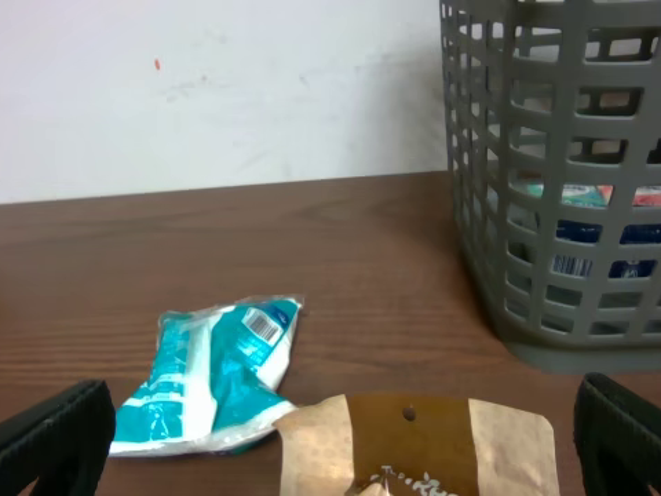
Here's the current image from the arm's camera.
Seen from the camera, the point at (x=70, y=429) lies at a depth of 3.3 inches.
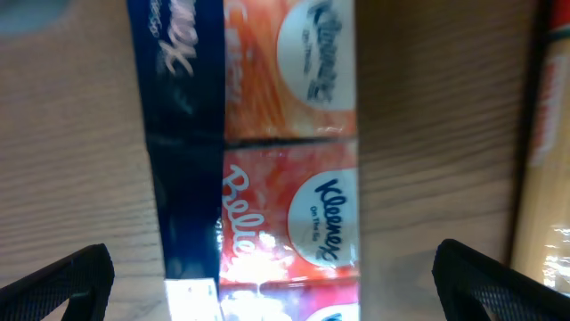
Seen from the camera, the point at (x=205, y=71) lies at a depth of 3.6 inches.
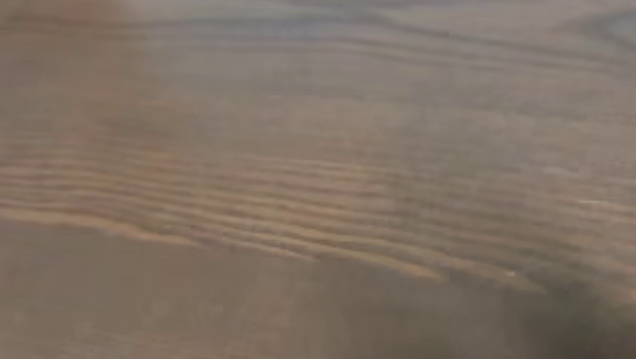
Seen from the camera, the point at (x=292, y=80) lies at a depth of 20.7 inches.
